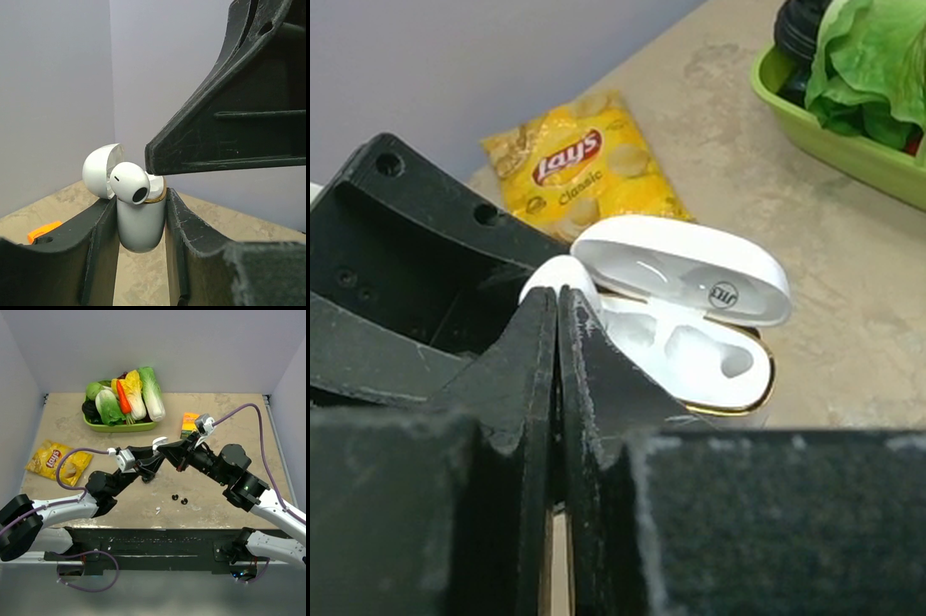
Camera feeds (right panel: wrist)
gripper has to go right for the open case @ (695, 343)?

yes

